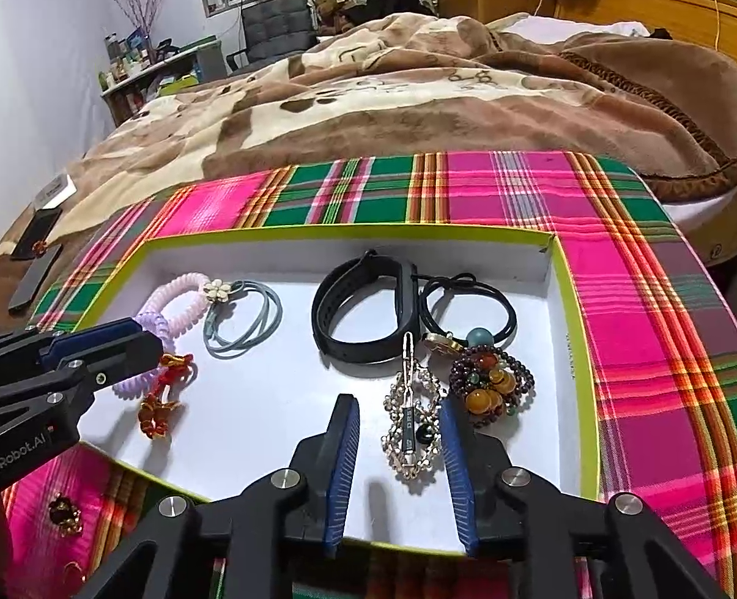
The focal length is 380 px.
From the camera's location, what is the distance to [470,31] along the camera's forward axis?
3.146 ft

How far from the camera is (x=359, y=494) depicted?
133 mm

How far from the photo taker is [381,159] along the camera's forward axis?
1.097 feet

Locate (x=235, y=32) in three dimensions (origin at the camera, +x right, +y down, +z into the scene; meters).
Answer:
(-0.921, -1.783, 1.939)

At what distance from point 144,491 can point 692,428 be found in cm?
26.3

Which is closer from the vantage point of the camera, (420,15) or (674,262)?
(674,262)

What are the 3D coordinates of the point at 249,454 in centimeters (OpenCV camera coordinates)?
(-5.4, 6.8, 15.2)

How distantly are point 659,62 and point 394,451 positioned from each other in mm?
843

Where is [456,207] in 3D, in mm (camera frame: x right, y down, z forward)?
(63, -66, 261)

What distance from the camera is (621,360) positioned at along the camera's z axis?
15.1 centimetres

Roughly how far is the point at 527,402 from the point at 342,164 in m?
0.273

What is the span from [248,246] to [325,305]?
0.252ft

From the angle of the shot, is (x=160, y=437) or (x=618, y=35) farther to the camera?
(x=618, y=35)

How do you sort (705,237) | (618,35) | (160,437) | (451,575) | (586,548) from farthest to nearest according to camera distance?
(618,35) → (705,237) → (160,437) → (451,575) → (586,548)

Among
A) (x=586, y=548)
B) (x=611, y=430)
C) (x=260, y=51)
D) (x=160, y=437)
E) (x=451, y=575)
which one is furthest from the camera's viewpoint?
(x=260, y=51)

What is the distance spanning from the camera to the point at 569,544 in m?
0.051

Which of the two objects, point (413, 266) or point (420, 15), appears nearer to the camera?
point (413, 266)

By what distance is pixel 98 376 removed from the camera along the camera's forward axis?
0.128 m

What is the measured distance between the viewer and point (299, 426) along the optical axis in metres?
0.158

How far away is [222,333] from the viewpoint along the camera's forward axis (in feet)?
0.674

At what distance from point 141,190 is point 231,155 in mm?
189

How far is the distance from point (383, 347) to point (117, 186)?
71.6cm

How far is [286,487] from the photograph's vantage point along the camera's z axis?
74 millimetres
